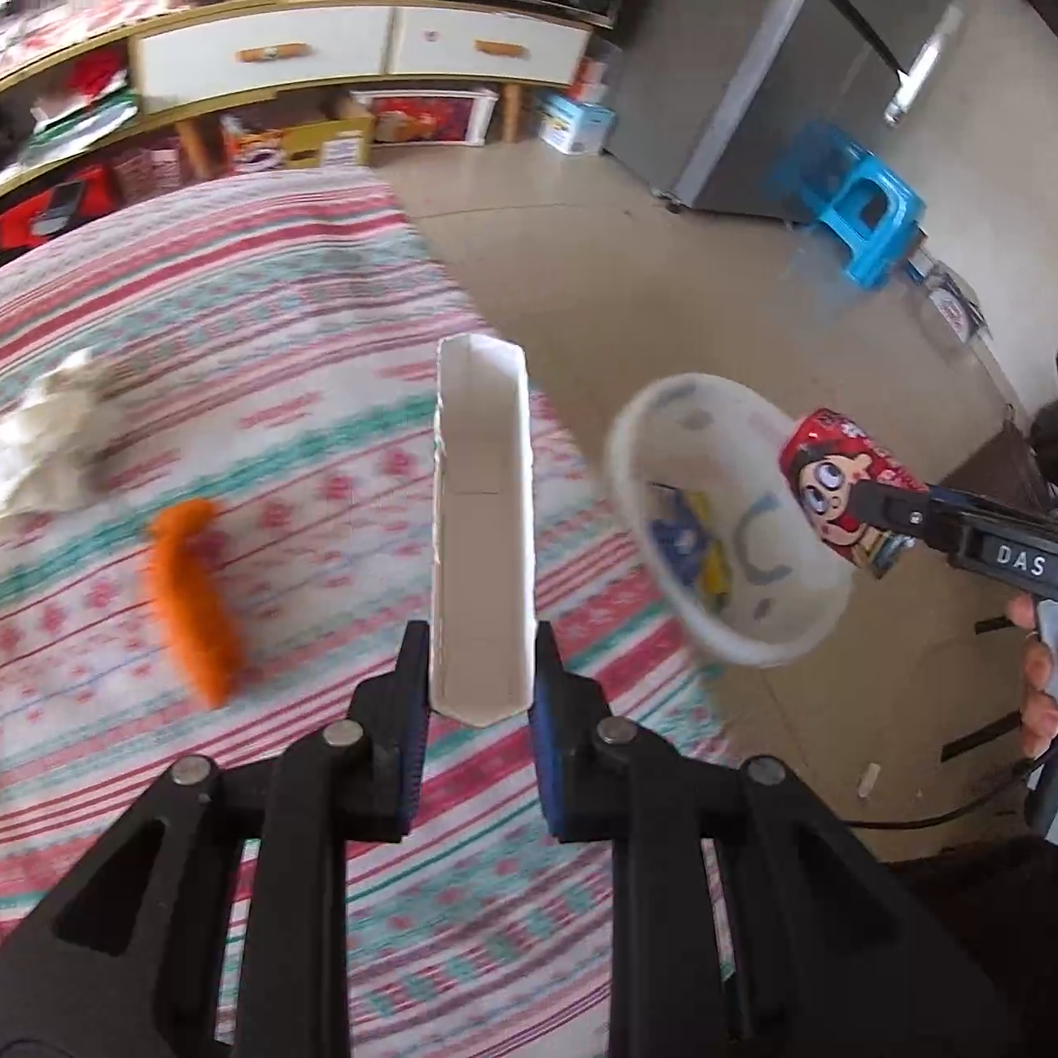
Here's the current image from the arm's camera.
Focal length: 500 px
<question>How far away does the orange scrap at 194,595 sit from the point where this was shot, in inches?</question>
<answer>6.0 inches</answer>
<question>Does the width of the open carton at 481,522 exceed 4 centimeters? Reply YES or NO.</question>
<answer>NO</answer>
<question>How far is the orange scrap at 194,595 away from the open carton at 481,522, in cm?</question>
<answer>11.0 centimeters</answer>
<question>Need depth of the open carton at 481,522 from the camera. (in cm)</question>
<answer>11.1 centimeters</answer>
